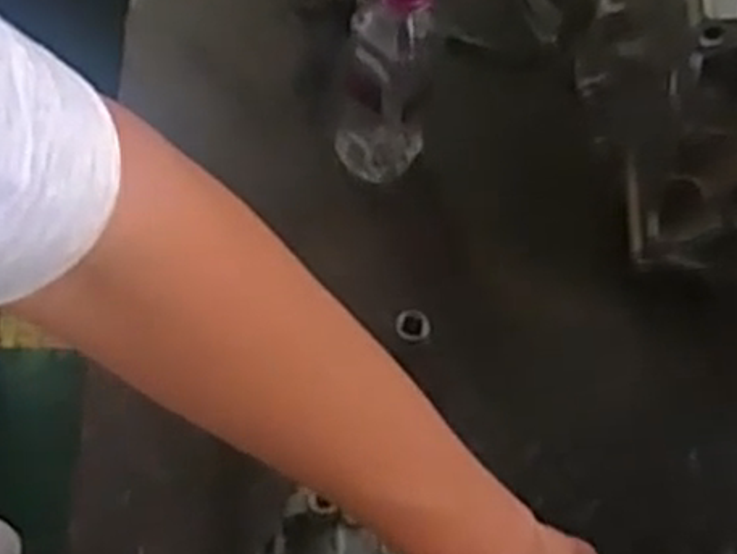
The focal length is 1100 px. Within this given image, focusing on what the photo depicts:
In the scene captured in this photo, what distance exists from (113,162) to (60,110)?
2.1 centimetres

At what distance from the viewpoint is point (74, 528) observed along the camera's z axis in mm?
742

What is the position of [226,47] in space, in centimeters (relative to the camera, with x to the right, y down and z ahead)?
(-11.7, -18.7, 90.7)

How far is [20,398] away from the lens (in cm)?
160.7

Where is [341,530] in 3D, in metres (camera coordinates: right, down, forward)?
(-0.014, 0.128, 0.553)

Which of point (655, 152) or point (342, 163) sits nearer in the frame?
point (655, 152)

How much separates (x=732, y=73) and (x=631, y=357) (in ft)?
0.780

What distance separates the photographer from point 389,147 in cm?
87.4

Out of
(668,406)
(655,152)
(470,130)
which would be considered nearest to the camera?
(655,152)

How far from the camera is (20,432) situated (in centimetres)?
160.7

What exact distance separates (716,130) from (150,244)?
1.613 ft

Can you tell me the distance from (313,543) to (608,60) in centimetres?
38.9

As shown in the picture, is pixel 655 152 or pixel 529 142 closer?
pixel 655 152

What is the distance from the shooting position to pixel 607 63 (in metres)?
0.757

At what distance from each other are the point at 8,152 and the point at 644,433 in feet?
2.102

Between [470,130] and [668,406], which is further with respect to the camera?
[470,130]

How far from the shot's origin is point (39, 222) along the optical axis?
10.63 inches

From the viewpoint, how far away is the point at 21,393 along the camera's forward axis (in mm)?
1608

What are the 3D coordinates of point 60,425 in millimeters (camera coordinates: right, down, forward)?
(-458, 221, 1614)

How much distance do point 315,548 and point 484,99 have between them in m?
0.484

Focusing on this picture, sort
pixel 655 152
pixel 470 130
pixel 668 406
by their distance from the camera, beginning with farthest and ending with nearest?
pixel 470 130 > pixel 668 406 > pixel 655 152

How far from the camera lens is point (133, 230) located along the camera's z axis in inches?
11.90

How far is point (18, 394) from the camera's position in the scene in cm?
160.6
